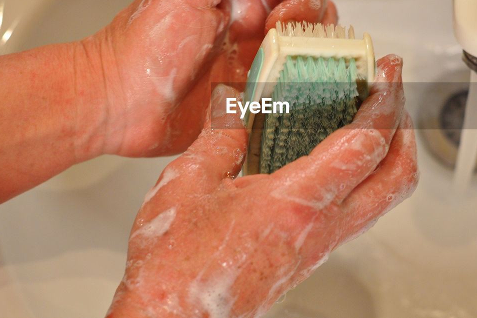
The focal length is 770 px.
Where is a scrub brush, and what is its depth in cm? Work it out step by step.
Location: (303, 91)
Opposite edges: (243, 174), (350, 27)
Span in pixels = sqrt((350 - 243)^2 + (174 - 27)^2) = 182 px
Real span ≈ 7.5 cm
Depth = focal length * real span / span in pixels = 770 * 7.5 / 182 = 31.7 cm
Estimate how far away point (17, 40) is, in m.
0.394
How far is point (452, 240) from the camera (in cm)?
42.6
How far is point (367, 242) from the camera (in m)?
0.426
